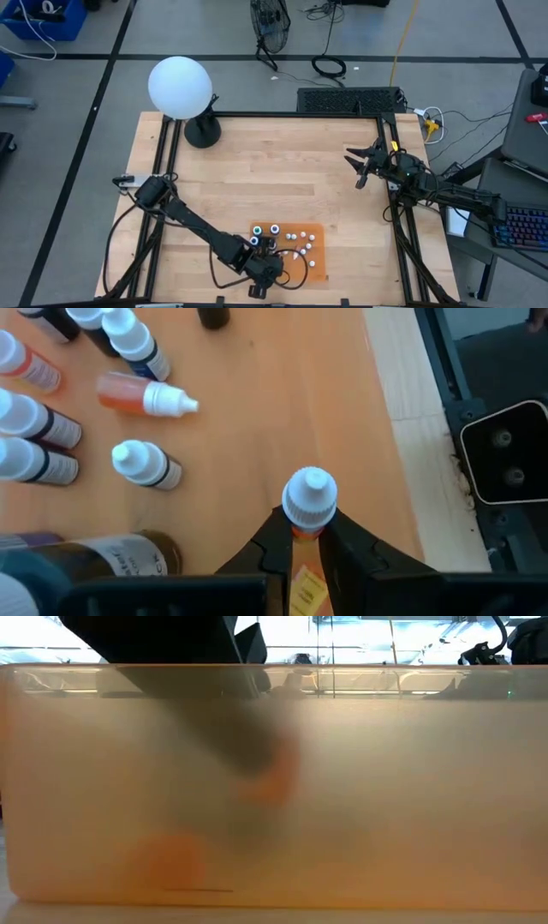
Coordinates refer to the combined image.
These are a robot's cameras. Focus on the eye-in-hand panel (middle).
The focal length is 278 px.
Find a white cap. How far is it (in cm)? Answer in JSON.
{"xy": [309, 500], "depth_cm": 7.5}
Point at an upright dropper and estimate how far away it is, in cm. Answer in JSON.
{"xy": [147, 465], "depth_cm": 11.4}
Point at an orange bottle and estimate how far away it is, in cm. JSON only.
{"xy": [140, 395], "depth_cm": 14.2}
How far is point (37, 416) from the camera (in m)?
0.124
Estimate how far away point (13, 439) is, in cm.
11.5
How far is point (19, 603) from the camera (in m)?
0.069
